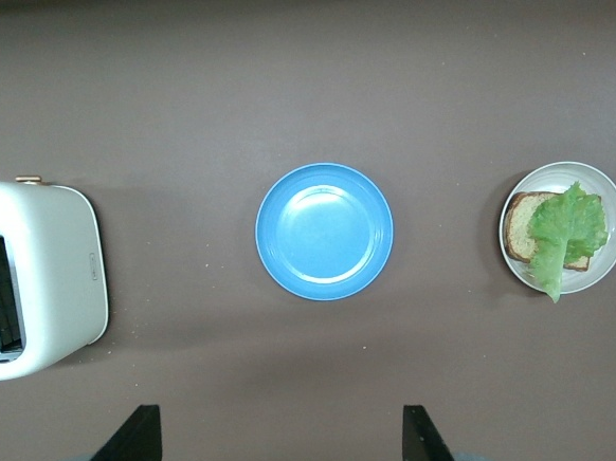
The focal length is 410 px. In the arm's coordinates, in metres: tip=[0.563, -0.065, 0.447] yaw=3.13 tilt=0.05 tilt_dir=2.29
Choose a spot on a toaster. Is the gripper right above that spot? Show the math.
Toaster: at (36, 284)
Going straight down, the gripper lands at: (292, 263)
Offset right in the image ≈ -0.280 m
Offset up in the image ≈ 0.003 m
Image right, in the arm's axes = (cos(yaw), sin(yaw)) = (cos(3.13), sin(3.13)) = (-1.000, 0.012)
Image up, in the arm's axes = (-sin(yaw), cos(yaw)) = (-0.012, -1.000)
Move = offset right * image right + offset up * image up = -0.280 * (-1.000, 0.012) + 0.003 * (-0.012, -1.000) = (0.280, -0.006) m
Goal = tip + move = (0.563, -0.065) + (0.280, -0.006) = (0.843, -0.071) m
Distance to move = sqrt(0.280^2 + (-0.006)^2) = 0.280 m
Lined up (within 0.02 m)? 0.280 >= 0.02, so no
